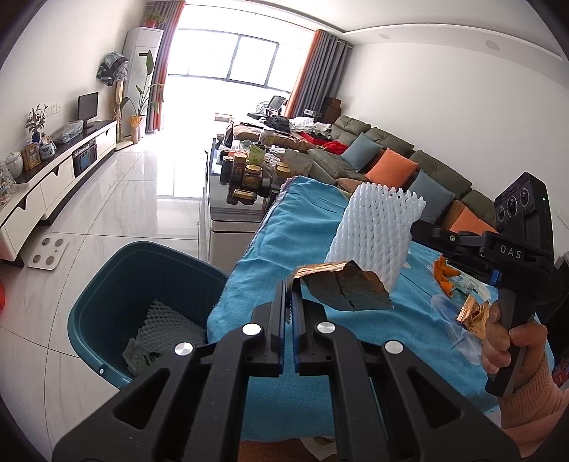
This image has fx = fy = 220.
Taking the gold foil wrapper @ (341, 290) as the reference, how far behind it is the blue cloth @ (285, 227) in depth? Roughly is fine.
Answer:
186 millimeters
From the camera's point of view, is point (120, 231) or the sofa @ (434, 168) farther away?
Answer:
The sofa @ (434, 168)
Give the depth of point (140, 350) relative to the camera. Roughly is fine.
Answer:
239 millimeters
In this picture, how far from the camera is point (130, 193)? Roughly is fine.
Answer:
1415 millimeters
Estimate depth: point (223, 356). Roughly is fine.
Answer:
60 millimeters
